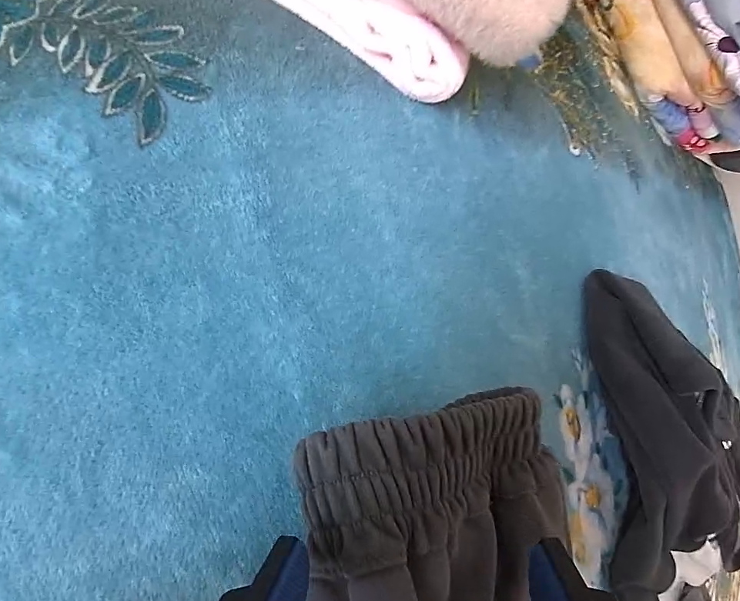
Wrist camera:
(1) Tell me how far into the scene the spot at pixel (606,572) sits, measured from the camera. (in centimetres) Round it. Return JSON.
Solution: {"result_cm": 29}
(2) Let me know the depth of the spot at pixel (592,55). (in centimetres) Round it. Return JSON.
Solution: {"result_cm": 54}
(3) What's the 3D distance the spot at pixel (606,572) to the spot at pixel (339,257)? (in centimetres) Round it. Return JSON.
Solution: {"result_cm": 32}
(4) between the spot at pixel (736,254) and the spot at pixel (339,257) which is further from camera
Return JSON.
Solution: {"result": "spot at pixel (736,254)"}
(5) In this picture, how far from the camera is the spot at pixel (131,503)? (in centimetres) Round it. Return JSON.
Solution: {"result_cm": 13}
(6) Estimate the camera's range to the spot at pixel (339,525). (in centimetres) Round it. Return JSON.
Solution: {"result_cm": 14}
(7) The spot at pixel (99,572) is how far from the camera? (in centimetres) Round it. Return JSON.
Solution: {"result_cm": 11}
